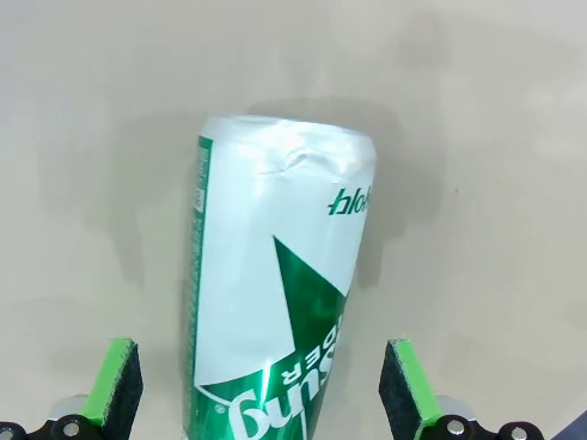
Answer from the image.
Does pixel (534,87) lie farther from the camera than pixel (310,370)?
yes

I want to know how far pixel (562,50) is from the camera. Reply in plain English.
Roughly 15.0 centimeters from the viewpoint.

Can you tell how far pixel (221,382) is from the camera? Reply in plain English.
That's 12.3 centimeters.

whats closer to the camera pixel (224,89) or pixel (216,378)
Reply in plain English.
Going with pixel (216,378).

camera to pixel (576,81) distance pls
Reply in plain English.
Depth: 15.4 centimeters.

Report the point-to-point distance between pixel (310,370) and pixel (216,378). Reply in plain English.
They're about 2.9 centimeters apart.

